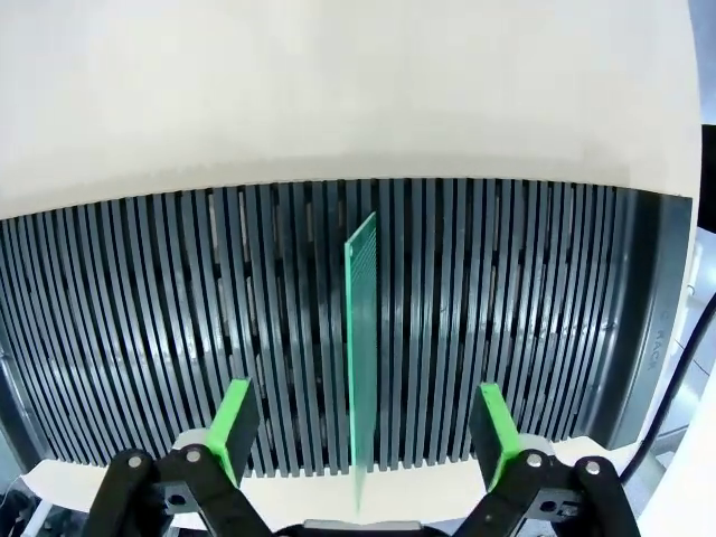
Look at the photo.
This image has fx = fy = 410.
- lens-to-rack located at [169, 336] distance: 20.1 cm
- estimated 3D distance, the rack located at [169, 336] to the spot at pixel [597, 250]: 24.8 cm
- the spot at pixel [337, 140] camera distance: 19.8 cm
